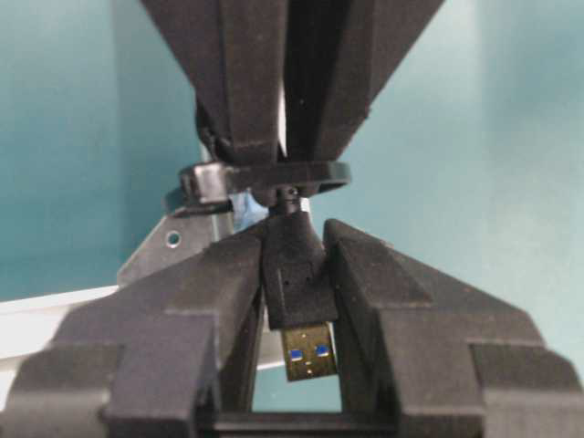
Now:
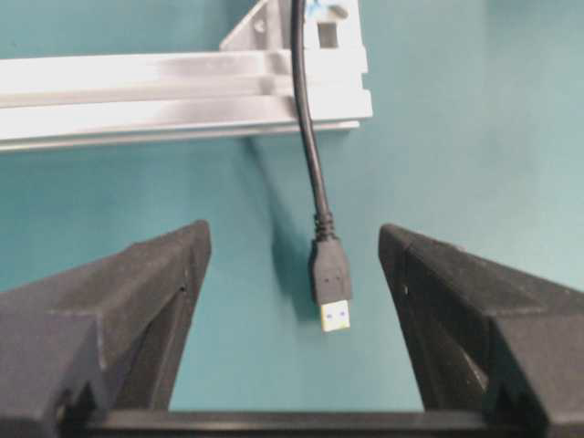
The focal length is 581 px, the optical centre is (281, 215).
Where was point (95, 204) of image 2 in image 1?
out of view
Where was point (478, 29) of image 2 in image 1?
[490, 171]
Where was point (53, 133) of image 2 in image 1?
out of view
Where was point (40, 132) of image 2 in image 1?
out of view
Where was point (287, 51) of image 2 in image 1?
hidden
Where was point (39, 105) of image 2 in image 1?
out of view
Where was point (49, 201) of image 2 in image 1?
out of view
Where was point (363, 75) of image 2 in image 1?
hidden
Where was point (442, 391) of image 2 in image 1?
on the gripper
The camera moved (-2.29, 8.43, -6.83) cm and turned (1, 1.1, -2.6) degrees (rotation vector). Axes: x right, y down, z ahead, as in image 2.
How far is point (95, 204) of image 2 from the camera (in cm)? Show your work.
Match in image 1: out of view, so can't triangulate
Depth by eye: about 25.3 cm
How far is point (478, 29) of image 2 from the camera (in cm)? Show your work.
Match in image 1: (490, 171)
Lens distortion: small
Corrected for the turn = (490, 171) rotated by (-1, -1.1, 2.6) degrees = (479, 191)
Disparity in y = 191 - 29 = 162 px
Pixels from centre = 191 - 215 = -24 px
Depth = (focal length * move down - pixels from centre * move ahead) / disparity = (581 * 8.43 - (-24) * (-6.83)) / 162 = (4897.83 - 163.92) / 162 = 4733.91 / 162 = 29.2 cm
